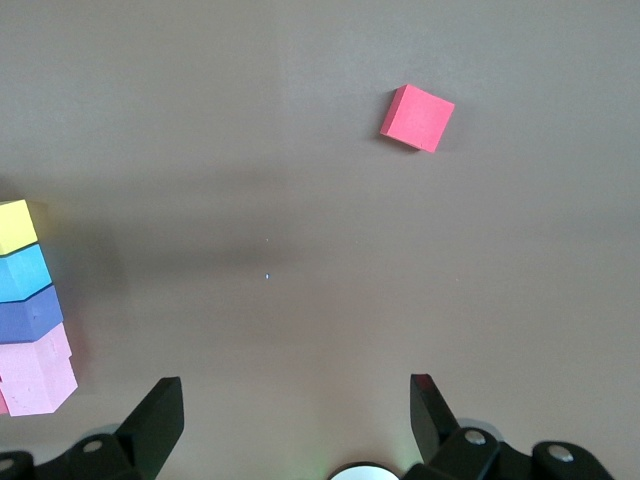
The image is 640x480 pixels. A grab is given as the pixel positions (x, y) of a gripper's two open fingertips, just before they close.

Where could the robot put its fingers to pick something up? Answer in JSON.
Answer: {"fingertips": [[397, 149], [430, 87]]}

